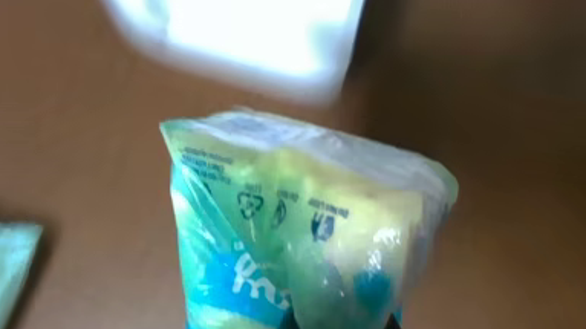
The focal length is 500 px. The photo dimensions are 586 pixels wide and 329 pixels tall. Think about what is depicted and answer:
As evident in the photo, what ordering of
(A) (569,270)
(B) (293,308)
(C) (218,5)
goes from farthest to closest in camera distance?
1. (A) (569,270)
2. (C) (218,5)
3. (B) (293,308)

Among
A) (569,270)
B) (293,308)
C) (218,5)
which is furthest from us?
(569,270)

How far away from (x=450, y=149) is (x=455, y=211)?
0.03m

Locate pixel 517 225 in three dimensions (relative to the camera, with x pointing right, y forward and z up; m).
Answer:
(0.092, 0.196, -0.025)

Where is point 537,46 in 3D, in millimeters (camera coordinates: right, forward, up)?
(105, 206, 51)

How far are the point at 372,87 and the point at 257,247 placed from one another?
128mm

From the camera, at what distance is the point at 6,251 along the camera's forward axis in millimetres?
194

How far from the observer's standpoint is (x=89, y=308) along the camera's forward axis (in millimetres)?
197

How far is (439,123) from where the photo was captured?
0.20m

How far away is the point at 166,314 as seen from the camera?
19.5 cm

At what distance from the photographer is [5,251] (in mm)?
194

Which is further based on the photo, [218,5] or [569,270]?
[569,270]

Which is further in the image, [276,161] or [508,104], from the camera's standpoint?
[508,104]

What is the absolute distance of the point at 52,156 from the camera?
0.21m

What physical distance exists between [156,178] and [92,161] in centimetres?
2.7

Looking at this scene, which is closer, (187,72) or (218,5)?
(218,5)

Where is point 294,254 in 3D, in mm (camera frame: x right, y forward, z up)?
(0, 83, -15)

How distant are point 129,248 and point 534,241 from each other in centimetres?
16.2

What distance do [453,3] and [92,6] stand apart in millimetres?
154

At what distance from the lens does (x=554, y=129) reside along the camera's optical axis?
0.20 metres

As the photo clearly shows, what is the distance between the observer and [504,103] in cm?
20.3

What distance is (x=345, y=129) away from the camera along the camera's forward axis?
0.667 feet
